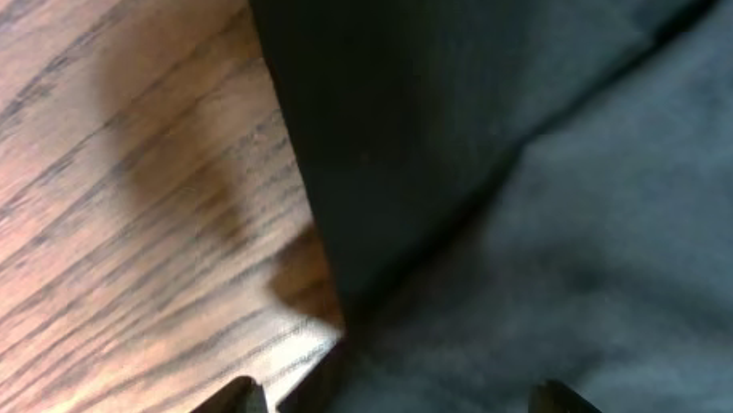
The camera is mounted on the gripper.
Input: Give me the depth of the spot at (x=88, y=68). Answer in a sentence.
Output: The camera is 10 cm from the spot at (x=88, y=68).
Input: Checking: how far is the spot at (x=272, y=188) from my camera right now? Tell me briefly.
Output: Around 11 cm.
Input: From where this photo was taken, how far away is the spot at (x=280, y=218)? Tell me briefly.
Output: About 11 cm from the camera.
